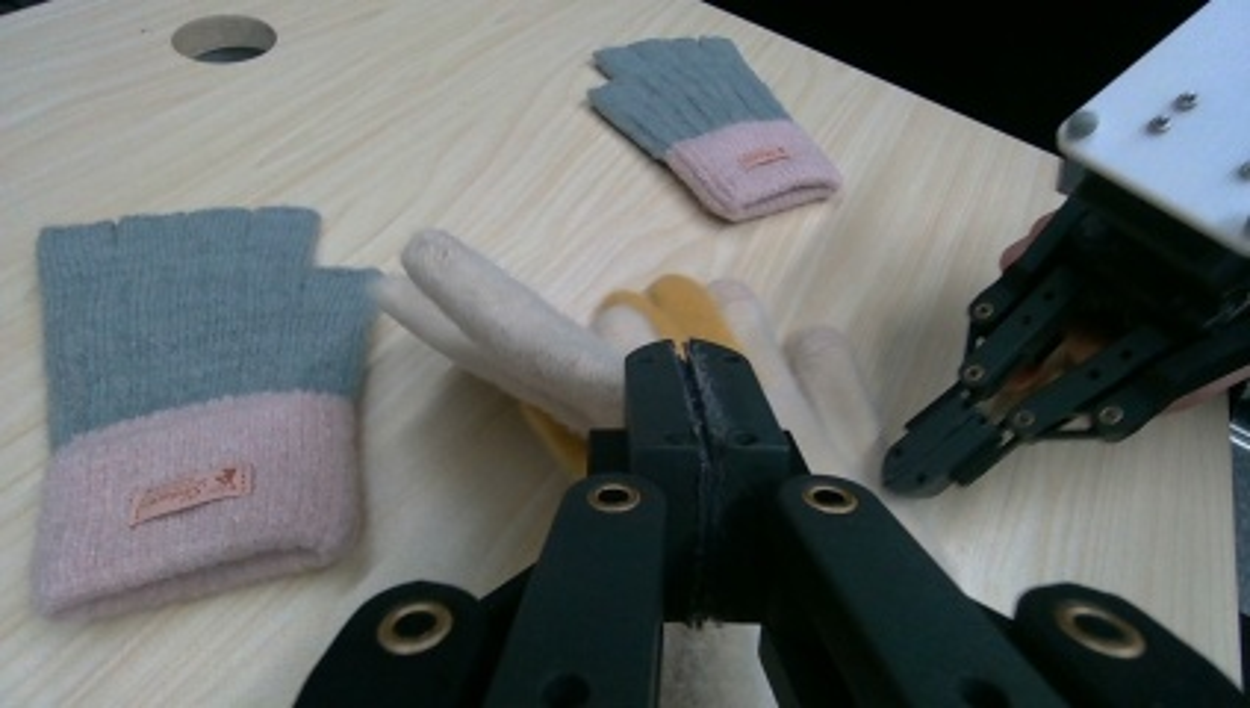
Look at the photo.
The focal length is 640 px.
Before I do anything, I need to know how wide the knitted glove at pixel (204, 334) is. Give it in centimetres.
Best guess: 9.0 centimetres.
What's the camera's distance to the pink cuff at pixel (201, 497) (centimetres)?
Roughly 17.3 centimetres.
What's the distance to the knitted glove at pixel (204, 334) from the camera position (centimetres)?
Somewhere near 21.5 centimetres.
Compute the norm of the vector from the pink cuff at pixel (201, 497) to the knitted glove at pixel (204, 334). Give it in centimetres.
Estimated: 6.8 centimetres.
